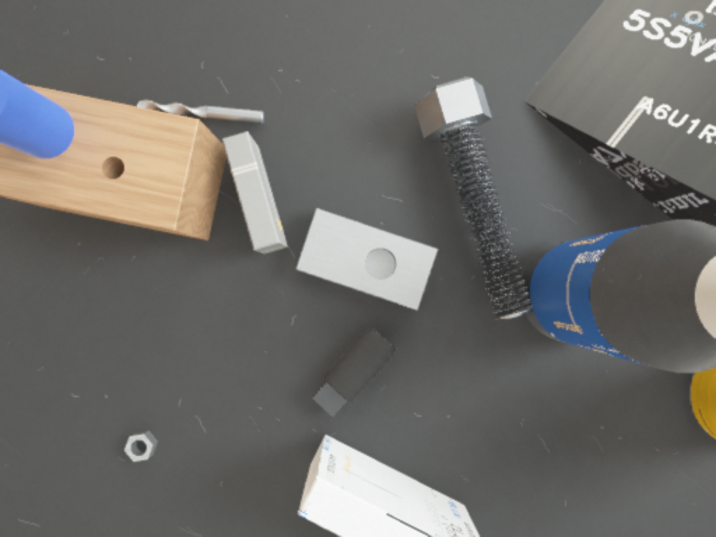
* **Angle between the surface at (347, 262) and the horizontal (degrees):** 0
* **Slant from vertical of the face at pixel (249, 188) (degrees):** 90
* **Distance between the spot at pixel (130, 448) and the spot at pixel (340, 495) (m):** 0.121
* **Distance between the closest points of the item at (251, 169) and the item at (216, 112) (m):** 0.012
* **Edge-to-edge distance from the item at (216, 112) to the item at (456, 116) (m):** 0.079
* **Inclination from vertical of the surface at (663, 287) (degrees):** 27
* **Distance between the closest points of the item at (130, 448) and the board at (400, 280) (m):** 0.115
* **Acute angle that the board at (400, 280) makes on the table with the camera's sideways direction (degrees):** 19
